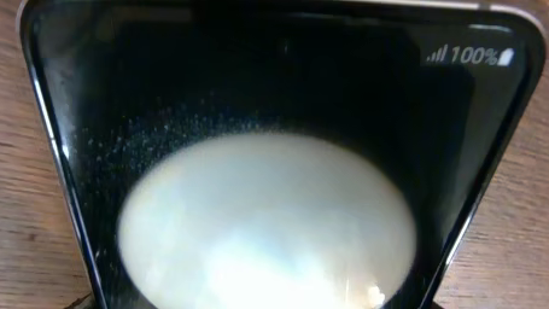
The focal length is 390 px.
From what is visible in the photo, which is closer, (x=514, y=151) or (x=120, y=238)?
(x=120, y=238)

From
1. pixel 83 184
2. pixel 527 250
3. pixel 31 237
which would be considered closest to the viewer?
pixel 83 184

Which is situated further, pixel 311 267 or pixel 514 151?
pixel 514 151

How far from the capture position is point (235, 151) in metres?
0.06

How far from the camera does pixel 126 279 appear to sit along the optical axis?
7.4 cm

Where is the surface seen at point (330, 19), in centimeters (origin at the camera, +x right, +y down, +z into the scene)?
(0.7, -1.7, 5.2)

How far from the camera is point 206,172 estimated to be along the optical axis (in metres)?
0.06

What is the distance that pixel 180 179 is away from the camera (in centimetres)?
6.3

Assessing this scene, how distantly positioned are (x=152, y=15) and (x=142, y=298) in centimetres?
5.5

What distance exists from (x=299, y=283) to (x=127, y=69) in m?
0.05

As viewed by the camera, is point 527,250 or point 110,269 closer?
point 110,269

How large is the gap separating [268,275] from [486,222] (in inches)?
2.85

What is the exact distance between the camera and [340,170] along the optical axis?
0.06 metres

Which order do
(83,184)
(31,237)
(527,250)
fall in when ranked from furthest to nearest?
(527,250)
(31,237)
(83,184)

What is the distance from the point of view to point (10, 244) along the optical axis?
84 millimetres

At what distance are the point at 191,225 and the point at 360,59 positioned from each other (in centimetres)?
3.8

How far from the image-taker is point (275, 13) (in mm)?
52

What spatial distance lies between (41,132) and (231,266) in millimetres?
43

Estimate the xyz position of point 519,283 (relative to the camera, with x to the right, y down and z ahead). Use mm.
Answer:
(85, 45, 134)

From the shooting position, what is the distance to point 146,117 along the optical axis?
2.29 inches

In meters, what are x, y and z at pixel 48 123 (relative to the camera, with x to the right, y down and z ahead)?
(-0.034, -0.005, 0.059)

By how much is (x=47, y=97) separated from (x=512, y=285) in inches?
5.89

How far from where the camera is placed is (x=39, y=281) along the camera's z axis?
9.2 cm
